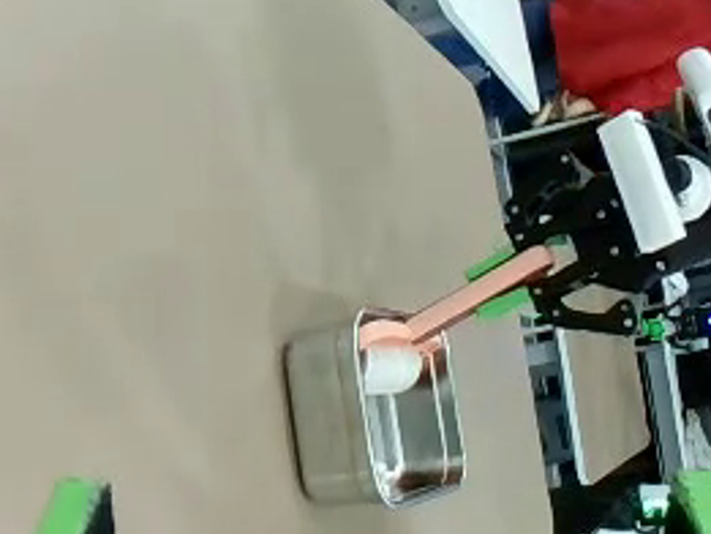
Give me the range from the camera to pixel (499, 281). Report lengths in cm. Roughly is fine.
64 cm or so.
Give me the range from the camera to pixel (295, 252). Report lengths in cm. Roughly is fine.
67 cm or so.
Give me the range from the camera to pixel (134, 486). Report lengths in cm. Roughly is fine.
45 cm or so.
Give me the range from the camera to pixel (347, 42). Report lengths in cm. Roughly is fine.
84 cm or so.
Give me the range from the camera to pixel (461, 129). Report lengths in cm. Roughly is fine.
113 cm or so.
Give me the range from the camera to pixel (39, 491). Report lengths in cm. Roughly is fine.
39 cm or so.
